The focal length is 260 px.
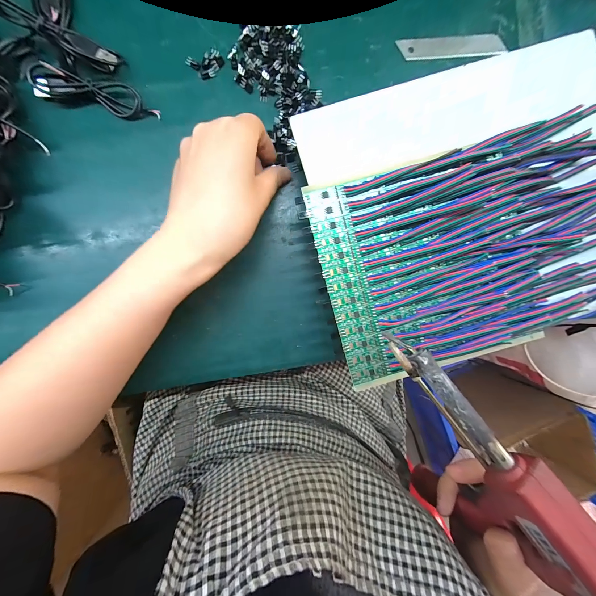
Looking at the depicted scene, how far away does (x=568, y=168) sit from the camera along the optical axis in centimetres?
20.4

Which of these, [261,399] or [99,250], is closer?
[99,250]

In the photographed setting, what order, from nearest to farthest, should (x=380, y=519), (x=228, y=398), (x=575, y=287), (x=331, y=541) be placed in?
(x=331, y=541) → (x=380, y=519) → (x=575, y=287) → (x=228, y=398)

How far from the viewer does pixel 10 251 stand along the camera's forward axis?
226 mm

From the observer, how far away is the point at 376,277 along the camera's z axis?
0.208m

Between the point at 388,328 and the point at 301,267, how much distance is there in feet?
0.304

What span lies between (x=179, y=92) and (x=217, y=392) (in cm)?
30.4

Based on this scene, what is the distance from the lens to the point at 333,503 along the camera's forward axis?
0.166m

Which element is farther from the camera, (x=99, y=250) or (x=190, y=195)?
(x=99, y=250)

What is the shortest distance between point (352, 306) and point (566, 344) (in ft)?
1.654

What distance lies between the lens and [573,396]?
0.514 metres

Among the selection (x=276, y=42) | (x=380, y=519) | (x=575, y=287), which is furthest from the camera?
(x=276, y=42)

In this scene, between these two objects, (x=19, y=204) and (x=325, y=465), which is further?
(x=19, y=204)

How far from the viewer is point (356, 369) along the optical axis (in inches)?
8.27

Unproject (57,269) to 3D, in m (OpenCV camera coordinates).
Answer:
(-0.217, -0.026, 0.236)

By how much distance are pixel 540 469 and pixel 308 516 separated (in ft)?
0.445

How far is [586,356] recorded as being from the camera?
1.489 ft

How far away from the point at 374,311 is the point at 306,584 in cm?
16.8

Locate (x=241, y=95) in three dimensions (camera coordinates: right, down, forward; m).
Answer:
(-0.050, -0.180, 0.233)

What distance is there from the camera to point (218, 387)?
318 millimetres

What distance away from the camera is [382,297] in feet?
0.685

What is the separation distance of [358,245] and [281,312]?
0.091 metres

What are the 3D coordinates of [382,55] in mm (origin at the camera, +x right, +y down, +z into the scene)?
(76, -218, 236)
